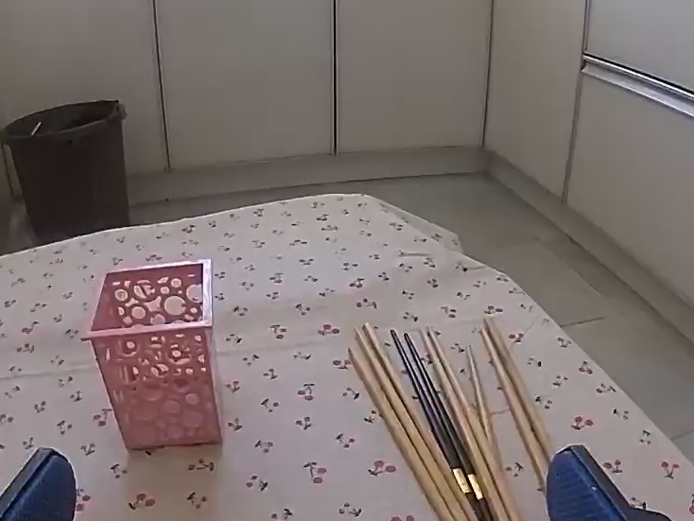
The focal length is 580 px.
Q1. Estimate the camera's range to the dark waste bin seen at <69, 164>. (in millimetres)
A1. 1001 millimetres.

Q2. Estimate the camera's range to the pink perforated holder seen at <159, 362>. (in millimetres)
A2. 334 millimetres.

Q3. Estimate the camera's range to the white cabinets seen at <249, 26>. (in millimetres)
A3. 1206 millimetres.

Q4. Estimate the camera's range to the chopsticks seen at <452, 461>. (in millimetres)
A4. 354 millimetres.

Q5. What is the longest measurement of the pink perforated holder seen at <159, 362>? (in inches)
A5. About 4.9 inches, I think.

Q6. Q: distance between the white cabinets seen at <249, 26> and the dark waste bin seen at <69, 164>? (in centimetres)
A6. Just about 51.4 centimetres.

